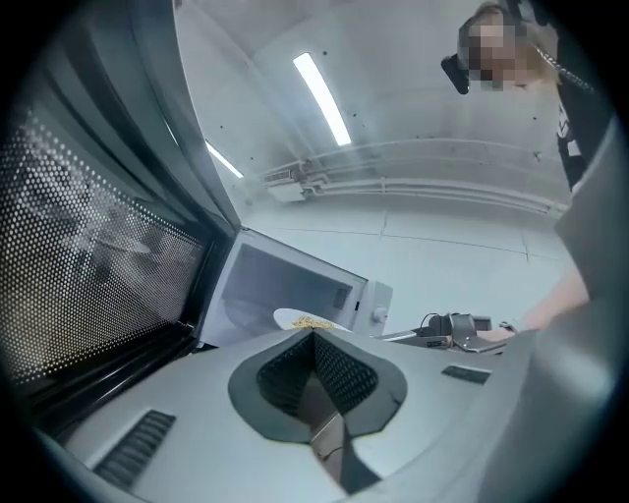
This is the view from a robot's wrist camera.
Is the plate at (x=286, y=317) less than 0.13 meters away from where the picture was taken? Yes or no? No
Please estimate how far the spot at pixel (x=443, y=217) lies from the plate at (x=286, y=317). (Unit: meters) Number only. 2.93
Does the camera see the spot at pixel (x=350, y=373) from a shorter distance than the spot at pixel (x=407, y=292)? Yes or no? Yes
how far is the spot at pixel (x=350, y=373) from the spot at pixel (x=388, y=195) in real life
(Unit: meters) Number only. 3.20
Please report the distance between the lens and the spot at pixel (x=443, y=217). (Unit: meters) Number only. 2.00
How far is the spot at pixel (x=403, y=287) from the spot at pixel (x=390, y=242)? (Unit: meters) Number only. 0.77
